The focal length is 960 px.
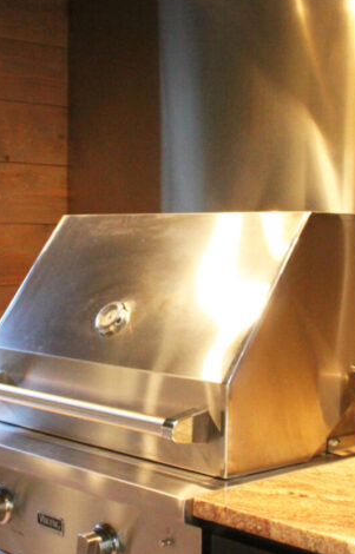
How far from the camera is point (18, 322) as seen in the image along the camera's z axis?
6.70 feet

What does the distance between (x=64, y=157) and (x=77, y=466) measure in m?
1.41

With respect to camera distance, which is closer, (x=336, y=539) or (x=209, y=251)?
(x=336, y=539)

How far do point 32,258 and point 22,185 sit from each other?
21 cm

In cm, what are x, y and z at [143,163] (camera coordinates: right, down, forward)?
(-9, -30, 256)

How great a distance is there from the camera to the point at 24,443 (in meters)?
1.80

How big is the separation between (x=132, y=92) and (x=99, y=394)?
3.58 ft

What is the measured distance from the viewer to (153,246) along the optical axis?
1918 millimetres

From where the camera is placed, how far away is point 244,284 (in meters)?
1.66

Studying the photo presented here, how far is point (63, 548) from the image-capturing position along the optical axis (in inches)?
66.0

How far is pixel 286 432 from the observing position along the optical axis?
5.28ft

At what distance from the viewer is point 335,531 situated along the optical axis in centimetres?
125

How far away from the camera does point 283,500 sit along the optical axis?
1.41m

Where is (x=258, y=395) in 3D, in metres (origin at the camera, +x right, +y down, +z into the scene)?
(0.13, 0.19, 1.56)

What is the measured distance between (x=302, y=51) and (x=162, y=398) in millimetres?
907

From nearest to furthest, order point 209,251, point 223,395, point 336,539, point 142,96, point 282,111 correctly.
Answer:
point 336,539, point 223,395, point 209,251, point 282,111, point 142,96

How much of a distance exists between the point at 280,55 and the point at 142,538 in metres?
1.16

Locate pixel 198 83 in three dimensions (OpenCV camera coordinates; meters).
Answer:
(0.05, -0.48, 2.38)

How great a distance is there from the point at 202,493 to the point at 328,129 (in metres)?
0.94

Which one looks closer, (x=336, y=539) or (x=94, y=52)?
(x=336, y=539)

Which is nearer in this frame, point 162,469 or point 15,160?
point 162,469

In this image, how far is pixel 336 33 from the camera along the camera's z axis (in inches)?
80.9

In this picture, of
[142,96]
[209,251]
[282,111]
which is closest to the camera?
[209,251]
